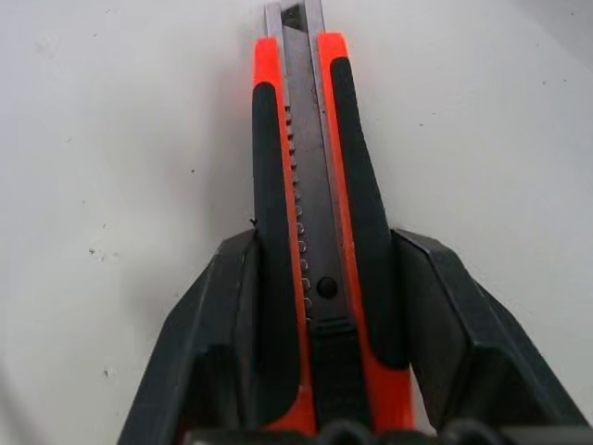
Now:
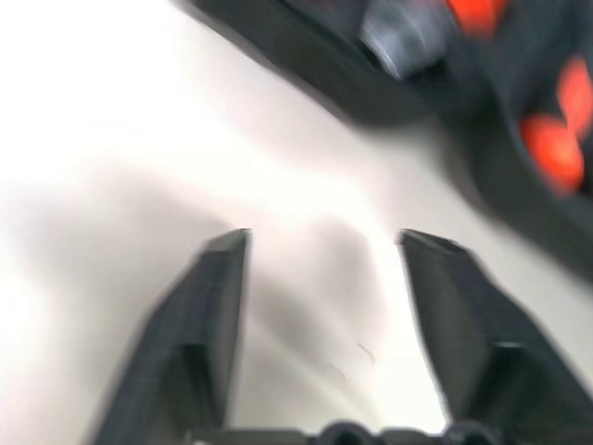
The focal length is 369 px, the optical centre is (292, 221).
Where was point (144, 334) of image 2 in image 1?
on the gripper
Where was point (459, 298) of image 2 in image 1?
on the gripper
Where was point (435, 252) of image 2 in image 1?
on the gripper
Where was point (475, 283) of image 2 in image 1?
on the gripper
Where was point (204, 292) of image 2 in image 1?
on the gripper
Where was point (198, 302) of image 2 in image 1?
on the gripper
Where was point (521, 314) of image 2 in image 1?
on the gripper
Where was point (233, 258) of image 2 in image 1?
on the gripper
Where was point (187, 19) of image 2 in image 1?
out of view
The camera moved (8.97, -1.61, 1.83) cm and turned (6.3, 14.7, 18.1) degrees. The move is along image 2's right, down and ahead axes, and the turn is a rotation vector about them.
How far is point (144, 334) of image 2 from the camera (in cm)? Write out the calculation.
Match in image 1: it moves with the camera, so can't triangulate
Estimated depth ≈ 6.3 cm
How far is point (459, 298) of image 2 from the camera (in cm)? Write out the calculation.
Match in image 1: it moves with the camera, so can't triangulate
Estimated depth ≈ 6.9 cm
